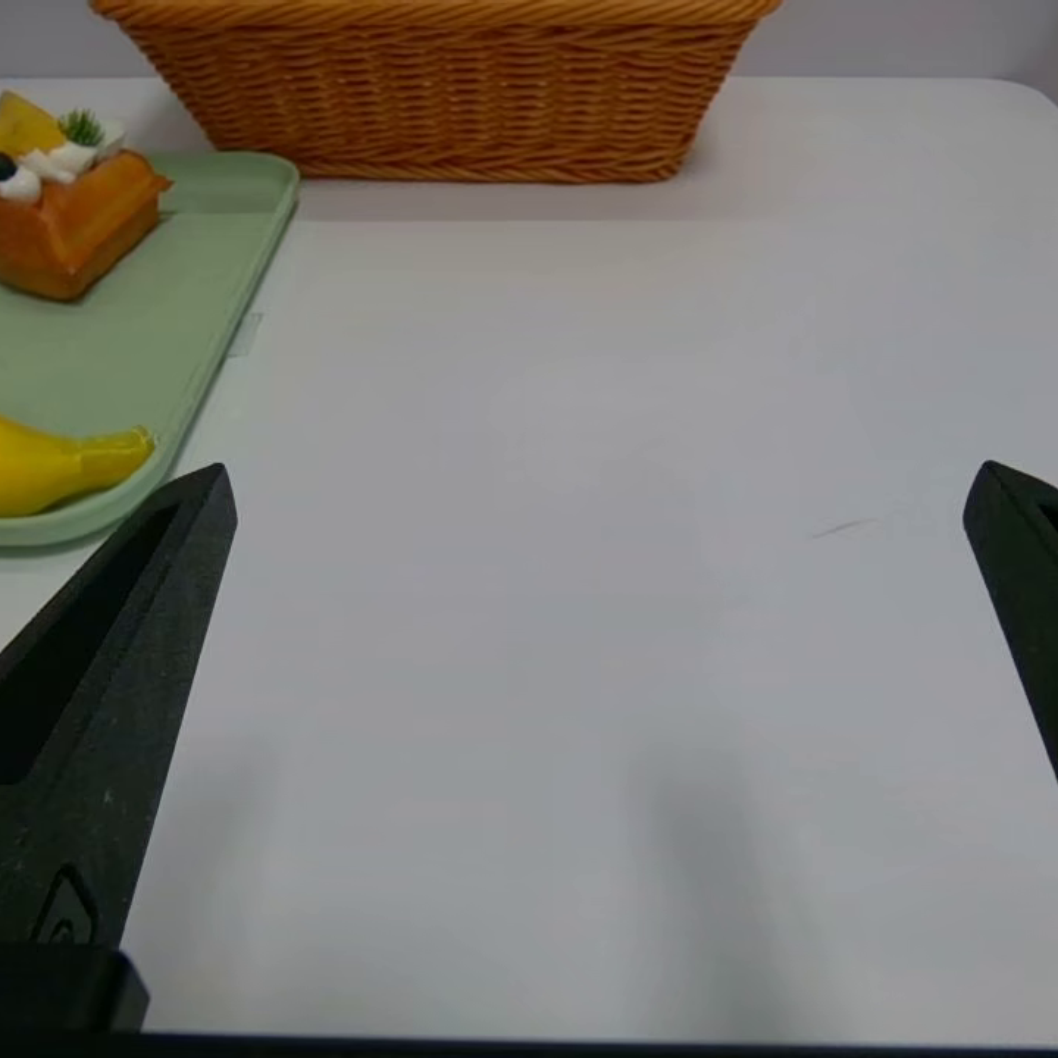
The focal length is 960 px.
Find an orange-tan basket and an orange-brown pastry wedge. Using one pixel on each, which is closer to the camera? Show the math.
Orange-tan basket: pixel (393, 90), depth ≈ 41.4 cm
Orange-brown pastry wedge: pixel (53, 240), depth ≈ 35.0 cm
Compare the depths: 35.0 < 41.4
Closer to the camera: orange-brown pastry wedge
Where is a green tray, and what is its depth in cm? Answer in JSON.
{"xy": [99, 365], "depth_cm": 33.6}
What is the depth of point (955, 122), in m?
0.513
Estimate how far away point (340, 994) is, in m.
0.178
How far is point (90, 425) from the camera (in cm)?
31.0
